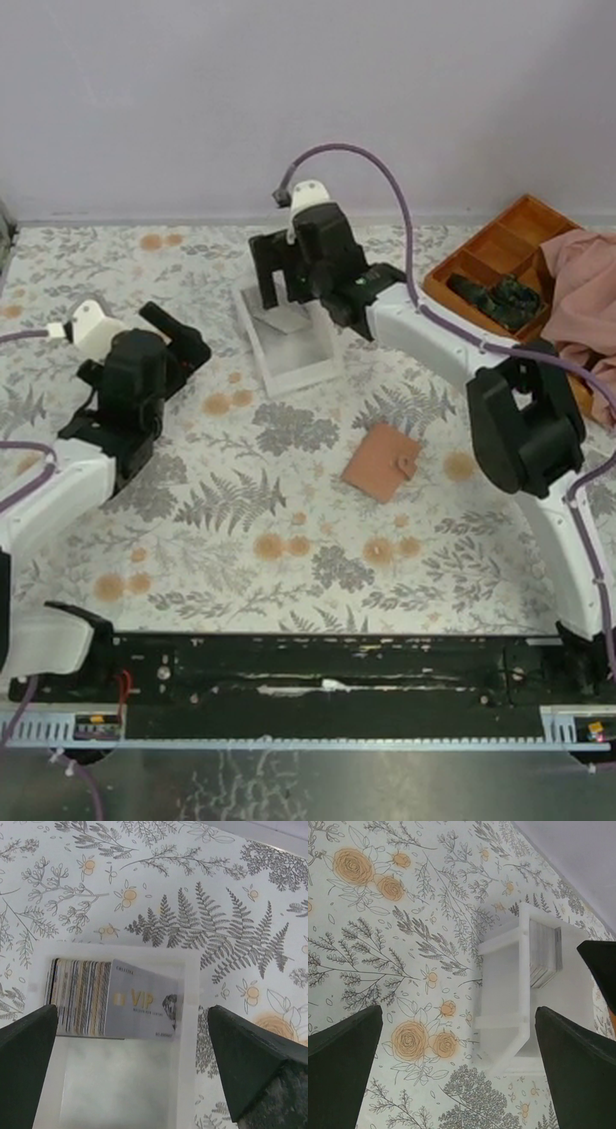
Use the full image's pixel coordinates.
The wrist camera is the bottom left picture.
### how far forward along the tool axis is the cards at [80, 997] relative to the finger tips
Roughly 3.4 centimeters.

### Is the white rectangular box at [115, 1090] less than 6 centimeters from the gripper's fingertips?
No.

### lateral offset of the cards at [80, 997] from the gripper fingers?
Looks like 3.7 centimeters to the left.

